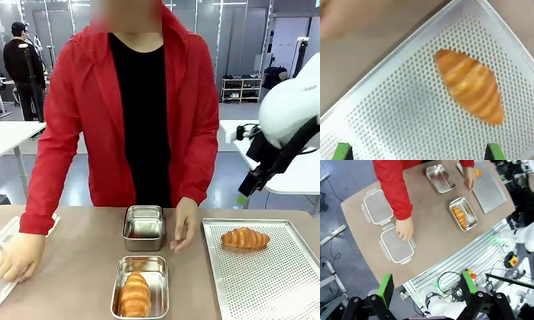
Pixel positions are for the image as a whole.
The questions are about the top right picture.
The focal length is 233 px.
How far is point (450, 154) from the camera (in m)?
0.371
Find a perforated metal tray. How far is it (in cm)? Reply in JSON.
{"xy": [405, 137], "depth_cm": 36.7}
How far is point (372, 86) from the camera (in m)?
0.362
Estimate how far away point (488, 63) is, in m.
0.367
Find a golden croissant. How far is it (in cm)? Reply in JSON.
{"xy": [470, 86], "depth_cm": 32.1}
